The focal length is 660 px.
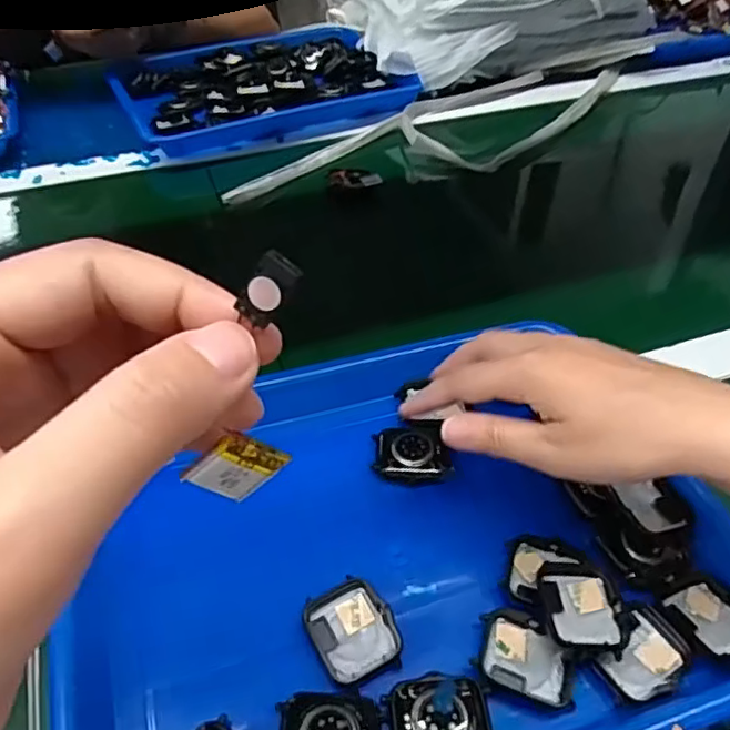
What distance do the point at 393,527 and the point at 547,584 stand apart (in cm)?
8.3

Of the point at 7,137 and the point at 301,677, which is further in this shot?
the point at 7,137

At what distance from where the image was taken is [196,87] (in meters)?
0.786

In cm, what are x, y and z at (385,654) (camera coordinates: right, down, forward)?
(0.9, 13.2, 30.3)

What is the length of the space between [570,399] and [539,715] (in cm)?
13.8

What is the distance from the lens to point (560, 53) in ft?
2.650

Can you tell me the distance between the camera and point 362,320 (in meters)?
1.116

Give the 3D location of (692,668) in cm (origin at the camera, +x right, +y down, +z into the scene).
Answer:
(14.7, 13.6, 29.5)

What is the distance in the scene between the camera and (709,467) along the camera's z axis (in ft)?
0.861

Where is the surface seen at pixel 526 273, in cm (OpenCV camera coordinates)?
(50.0, -28.3, 204.4)

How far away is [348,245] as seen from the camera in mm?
1083

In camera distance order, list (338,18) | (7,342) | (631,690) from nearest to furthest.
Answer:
(7,342) < (631,690) < (338,18)

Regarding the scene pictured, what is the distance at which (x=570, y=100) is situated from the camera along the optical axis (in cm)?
76.9

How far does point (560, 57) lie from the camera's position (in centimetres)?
80.6

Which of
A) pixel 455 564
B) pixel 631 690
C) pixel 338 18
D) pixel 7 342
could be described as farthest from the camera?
pixel 338 18

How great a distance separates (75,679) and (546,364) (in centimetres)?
24.4

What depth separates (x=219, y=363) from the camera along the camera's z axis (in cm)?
12.4

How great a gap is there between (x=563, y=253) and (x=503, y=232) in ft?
0.822

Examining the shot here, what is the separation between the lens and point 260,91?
75.4 cm

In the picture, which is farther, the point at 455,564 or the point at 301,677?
the point at 455,564

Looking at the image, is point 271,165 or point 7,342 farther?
point 271,165

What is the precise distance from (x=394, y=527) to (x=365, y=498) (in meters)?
0.022

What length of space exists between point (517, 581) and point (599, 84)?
0.656 metres
